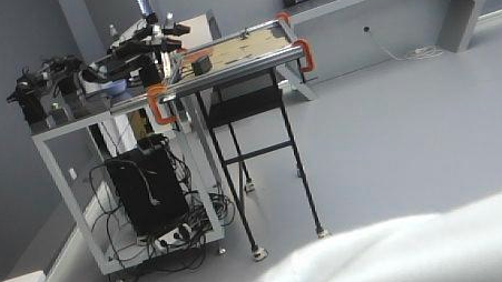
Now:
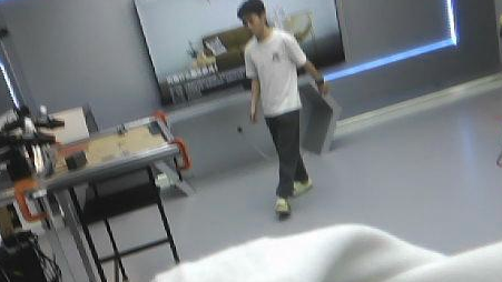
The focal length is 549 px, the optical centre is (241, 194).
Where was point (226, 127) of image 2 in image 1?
[352, 26]
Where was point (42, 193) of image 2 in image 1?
[171, 98]
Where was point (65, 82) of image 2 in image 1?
out of view
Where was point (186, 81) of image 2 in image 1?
out of view
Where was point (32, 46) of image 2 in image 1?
out of view
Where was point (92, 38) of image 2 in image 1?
out of view
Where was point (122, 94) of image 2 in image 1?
out of view
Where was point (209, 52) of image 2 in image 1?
out of view
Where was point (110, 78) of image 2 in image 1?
out of view
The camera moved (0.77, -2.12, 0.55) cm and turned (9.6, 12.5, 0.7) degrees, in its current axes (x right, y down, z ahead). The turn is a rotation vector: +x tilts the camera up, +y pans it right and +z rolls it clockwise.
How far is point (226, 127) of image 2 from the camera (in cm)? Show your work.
In image 1: (352, 26)
Lens distortion: small
With the camera's turn undone = (352, 26) rotated by (-9.6, -12.5, -0.7) degrees = (227, 125)
Disparity in y = 125 - 127 = -2 px, too small to triangulate
Estimated depth: about 542.3 cm
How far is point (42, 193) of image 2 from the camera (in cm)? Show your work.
In image 1: (171, 98)
Lens distortion: small
With the camera's turn undone = (171, 98) rotated by (-9.6, -12.5, -0.7) degrees = (45, 190)
Disparity in x = 45 - 42 = 3 px, too small to triangulate
Estimated depth: about 259.4 cm
